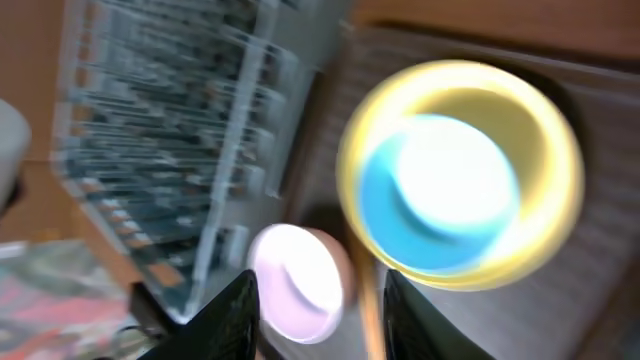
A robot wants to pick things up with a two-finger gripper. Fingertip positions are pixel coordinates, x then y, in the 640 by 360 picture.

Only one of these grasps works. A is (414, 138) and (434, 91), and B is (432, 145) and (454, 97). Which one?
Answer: B

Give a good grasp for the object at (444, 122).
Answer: [[439, 139], [447, 105]]

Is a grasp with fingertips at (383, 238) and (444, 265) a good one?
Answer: No

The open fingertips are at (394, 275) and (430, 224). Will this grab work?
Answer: Yes

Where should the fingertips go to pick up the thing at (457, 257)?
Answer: [[369, 252], [413, 212]]

